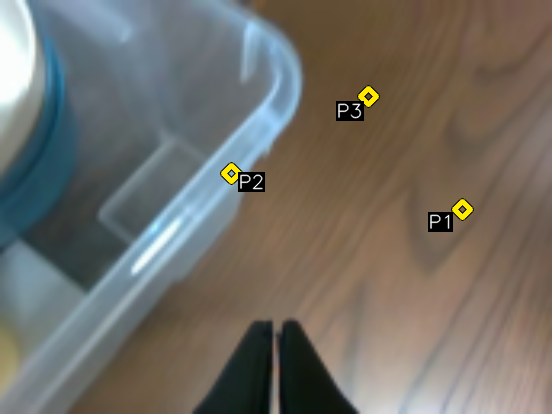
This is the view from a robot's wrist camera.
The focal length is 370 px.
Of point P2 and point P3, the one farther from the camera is point P3.
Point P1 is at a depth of 0.275m.
